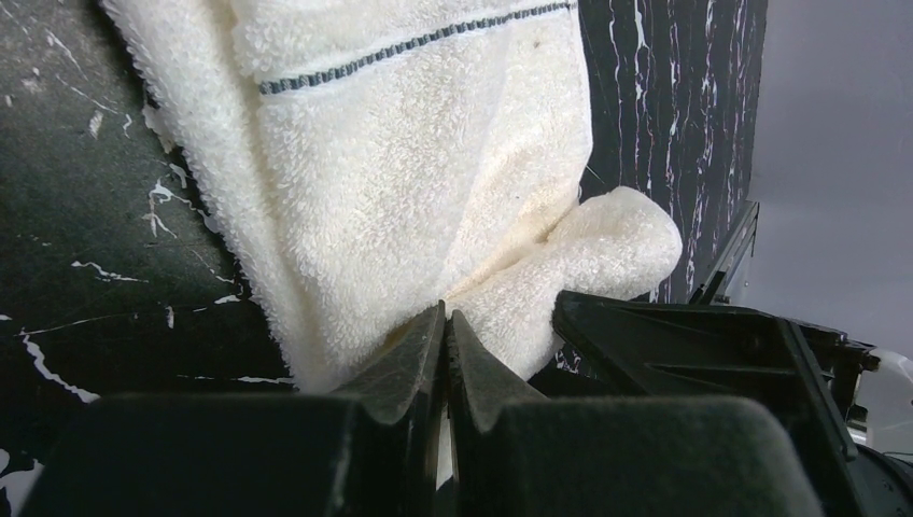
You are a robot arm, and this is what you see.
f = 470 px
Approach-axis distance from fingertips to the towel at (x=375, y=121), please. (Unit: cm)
1.9 cm
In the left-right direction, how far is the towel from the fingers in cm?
1.6 cm left
